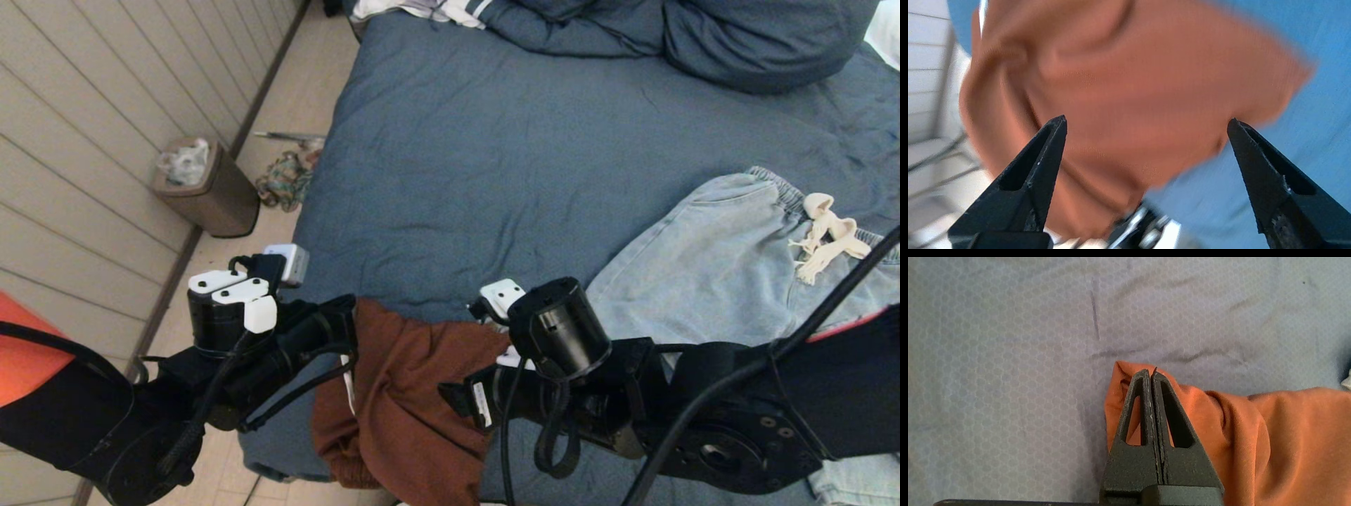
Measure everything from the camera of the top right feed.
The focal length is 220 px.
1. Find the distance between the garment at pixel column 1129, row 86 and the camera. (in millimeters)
199 mm
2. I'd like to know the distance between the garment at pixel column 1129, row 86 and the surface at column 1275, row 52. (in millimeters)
115 mm
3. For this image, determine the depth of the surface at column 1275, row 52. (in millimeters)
160 mm
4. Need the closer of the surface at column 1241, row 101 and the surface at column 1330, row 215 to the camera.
The surface at column 1330, row 215
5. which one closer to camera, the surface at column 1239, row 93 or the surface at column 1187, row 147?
The surface at column 1239, row 93
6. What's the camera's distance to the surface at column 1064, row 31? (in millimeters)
200 mm
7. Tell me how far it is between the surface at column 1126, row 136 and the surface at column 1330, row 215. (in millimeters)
164 mm
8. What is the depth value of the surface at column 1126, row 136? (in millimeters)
213 mm
